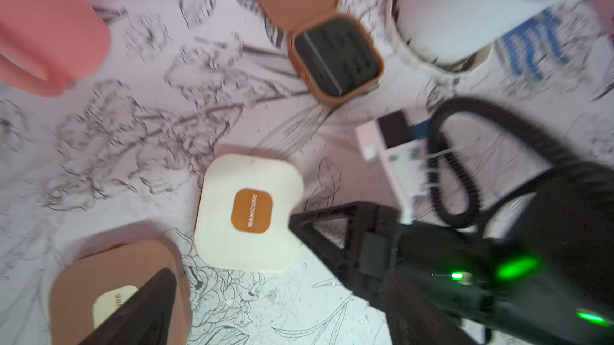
To be level with the closed tan case at pixel 73,293, the gripper must still advance 70 mm.
To grasp the open tan case at pixel 336,57, the jaws have to slide right.
Moving straight along its axis, the tool tip reaches the level of the open tan case at pixel 336,57 after 271 mm.
To point right at the closed tan case at pixel 73,293, I need to shift 181 mm to the left and 112 mm down.
